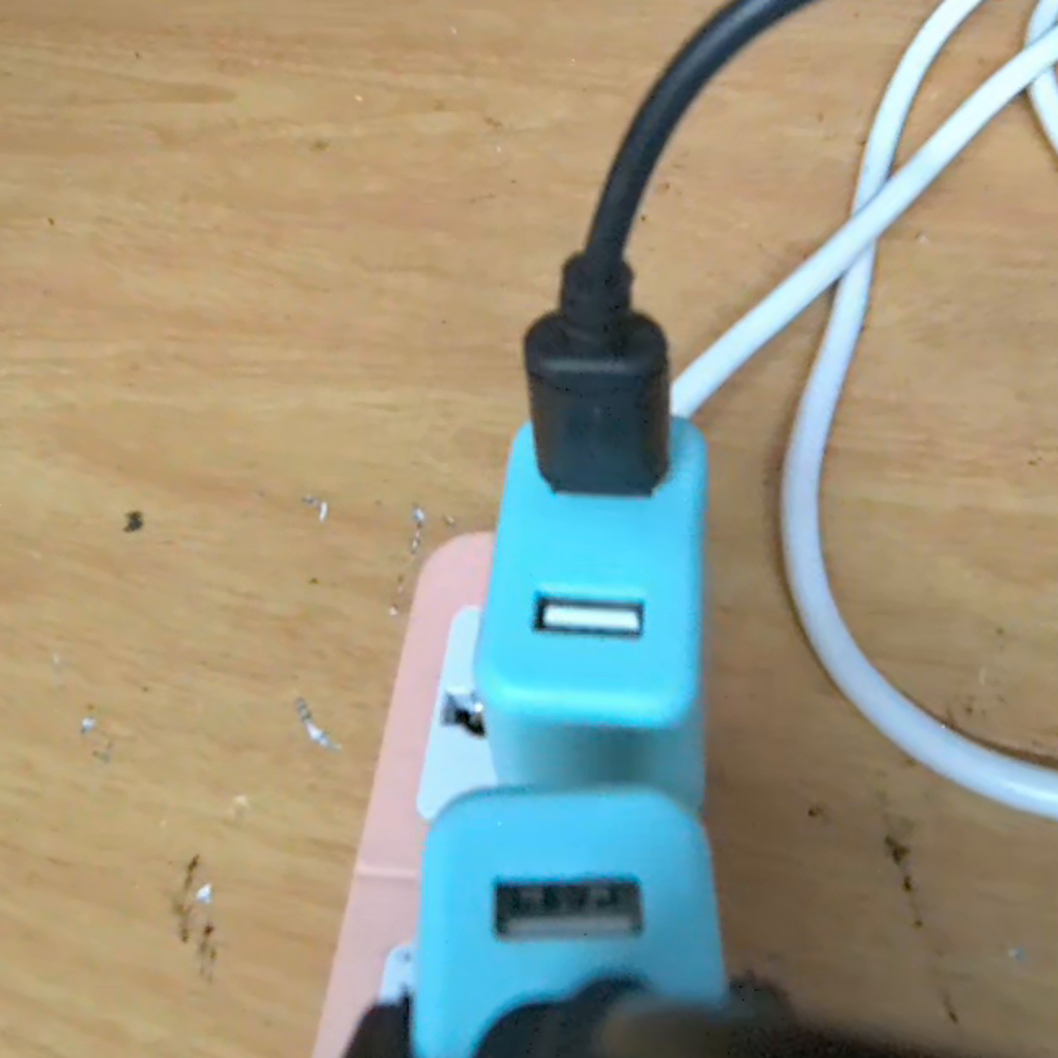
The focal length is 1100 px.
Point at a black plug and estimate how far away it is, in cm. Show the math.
Position in the image: (591, 354)
Edges: (527, 377), (668, 373)
Size in pixels = sqrt((668 - 527)^2 + (377 - 373)^2) = 141 px
Physical size: about 1.4 cm
Distance = focal length * physical size / size in pixels = 1100 * 1.4 / 141 = 10.9 cm
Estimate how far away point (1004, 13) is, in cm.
30.4
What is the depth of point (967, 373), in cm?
23.3
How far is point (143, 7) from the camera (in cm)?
37.1
